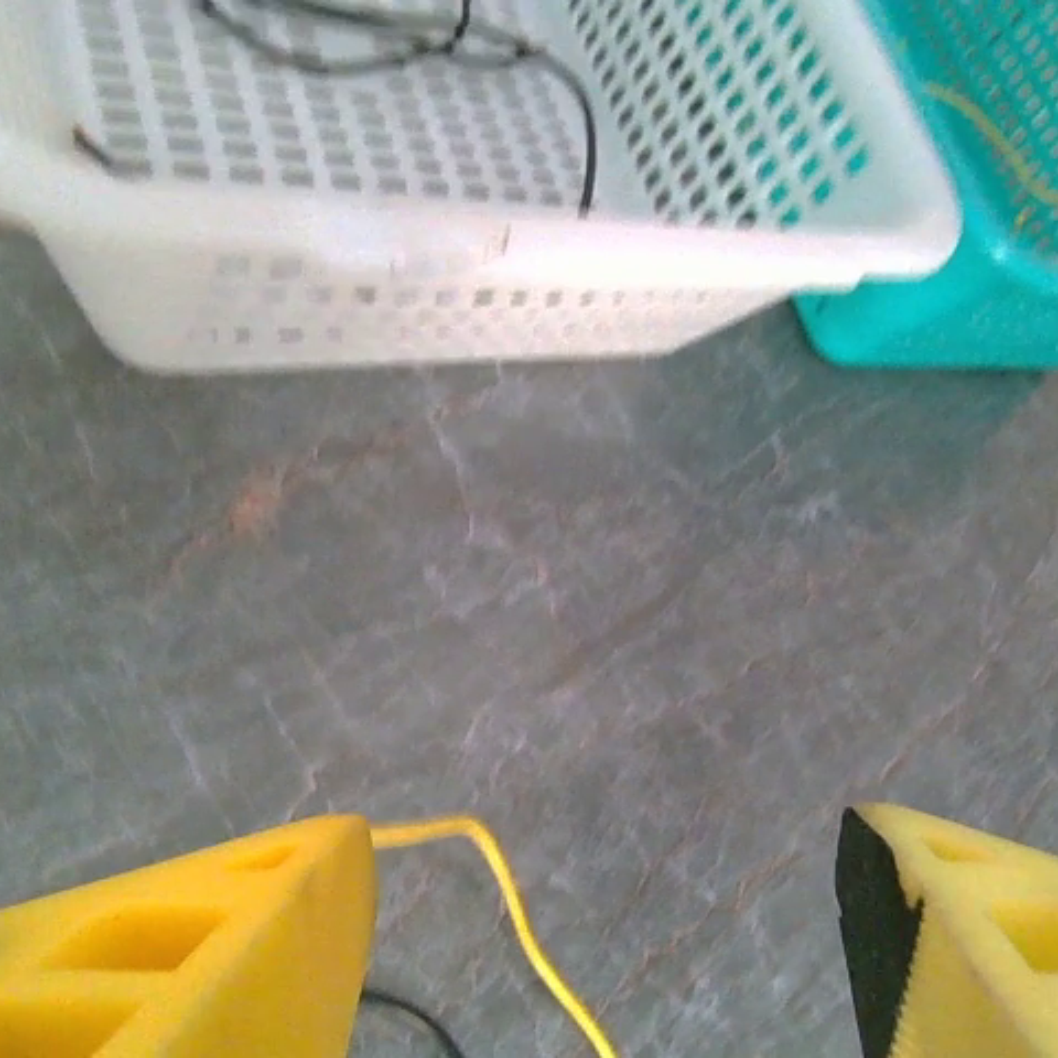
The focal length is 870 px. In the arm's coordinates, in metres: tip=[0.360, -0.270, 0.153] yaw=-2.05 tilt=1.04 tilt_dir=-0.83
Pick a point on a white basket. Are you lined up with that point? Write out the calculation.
White basket: at (298, 219)
Where the gripper would land if it went straight down: (317, 928)
Offset right in the picture ≈ -0.042 m
Offset up in the picture ≈ 0.103 m
Picture right, in the arm's axes = (cos(yaw), sin(yaw)) = (cos(-2.05), sin(-2.05)) = (-0.461, -0.887)
Picture up, in the arm's axes = (-sin(yaw), cos(yaw)) = (0.887, -0.461)
Move = offset right · picture right + offset up · picture up = -0.042 · (-0.461, -0.887) + 0.103 · (0.887, -0.461) = (0.111, -0.010) m
Target = tip + move = (0.360, -0.270) + (0.111, -0.010) = (0.471, -0.280) m
Distance to move = √(0.111² + (-0.010)²) = 0.111 m
Lined up (within 0.02 m)? 0.111 ≥ 0.02, so no
